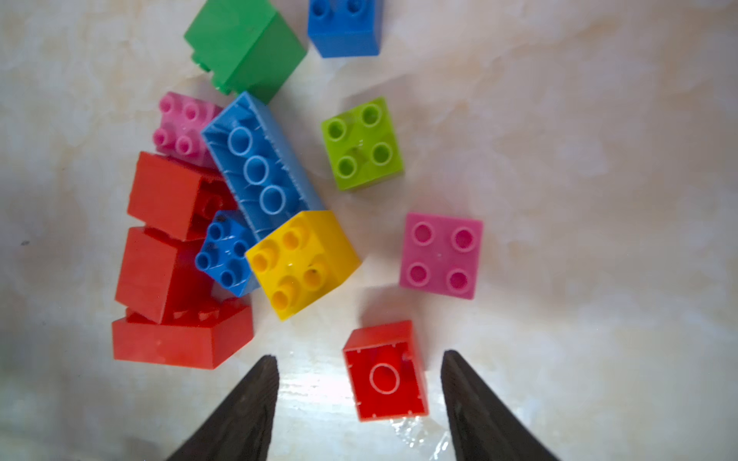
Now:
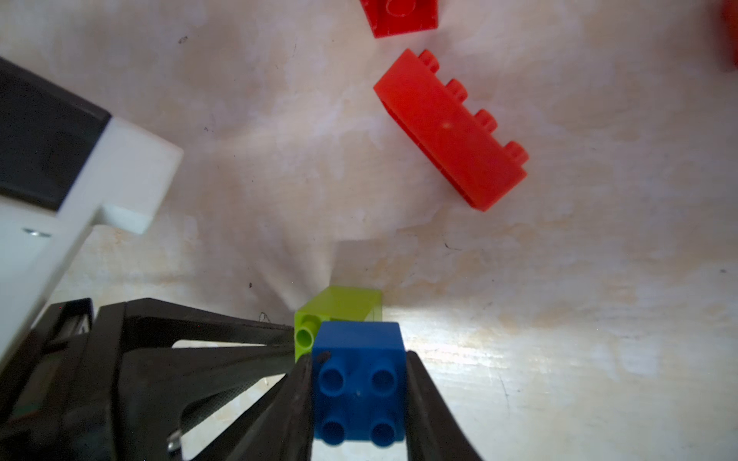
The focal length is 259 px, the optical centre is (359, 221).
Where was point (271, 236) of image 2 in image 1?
[90, 423]
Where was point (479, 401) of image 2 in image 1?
out of view
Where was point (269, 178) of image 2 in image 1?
[89, 375]
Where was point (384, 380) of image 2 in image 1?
moved
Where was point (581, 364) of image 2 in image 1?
out of view
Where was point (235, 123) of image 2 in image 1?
[62, 323]
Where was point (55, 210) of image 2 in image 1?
out of view
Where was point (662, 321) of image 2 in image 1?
out of view
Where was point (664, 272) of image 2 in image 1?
out of view
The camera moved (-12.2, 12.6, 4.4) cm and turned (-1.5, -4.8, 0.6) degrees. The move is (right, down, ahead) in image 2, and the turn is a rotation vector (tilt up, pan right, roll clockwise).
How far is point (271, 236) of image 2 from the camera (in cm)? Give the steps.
Same point in image 1: (90, 423)
Lens distortion: small, but non-square pixels can throw off triangulation
Estimated depth ~ 16.3 cm
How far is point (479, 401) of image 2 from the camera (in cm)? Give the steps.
Same point in image 1: out of view, so can't triangulate
Estimated depth ~ 13.2 cm
